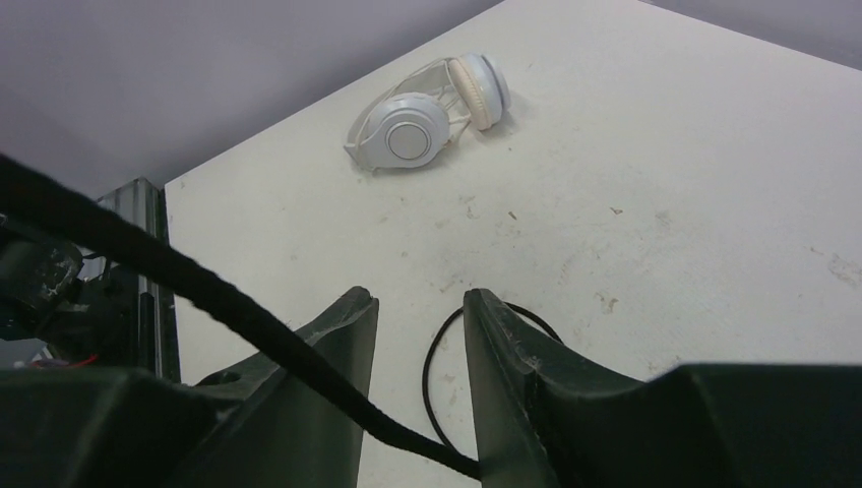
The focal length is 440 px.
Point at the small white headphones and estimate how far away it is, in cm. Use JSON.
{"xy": [399, 134], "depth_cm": 46.5}
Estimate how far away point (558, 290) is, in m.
0.360
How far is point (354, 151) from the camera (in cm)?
50.0
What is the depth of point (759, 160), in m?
0.384
